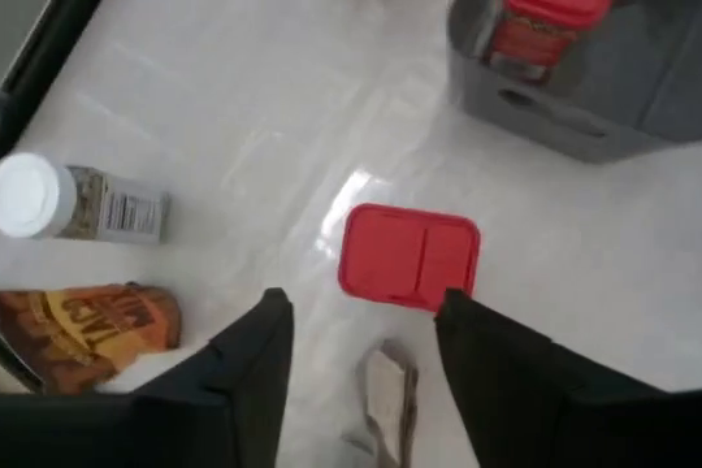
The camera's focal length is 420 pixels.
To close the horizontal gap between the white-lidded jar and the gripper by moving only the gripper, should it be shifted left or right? left
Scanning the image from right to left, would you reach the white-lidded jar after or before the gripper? after
